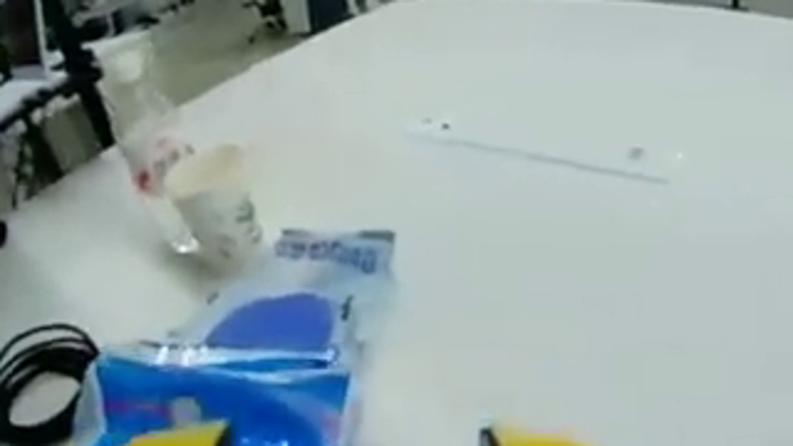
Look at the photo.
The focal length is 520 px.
Q1. Would the blue plastic-wrapped tissue pack be in the half of this photo touching the neighbouring image if the neighbour went on the left?
A1. yes

Q2. If the camera focused exactly on the blue plastic-wrapped tissue pack, would the paper cup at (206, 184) be blurred because it lies in front of the focus or behind the focus?
A2. behind the focus

Q3. If the image were displayed upside down on a monitor, which of the blue plastic-wrapped tissue pack or the paper cup would a viewer see further down the screen?
A3. the paper cup

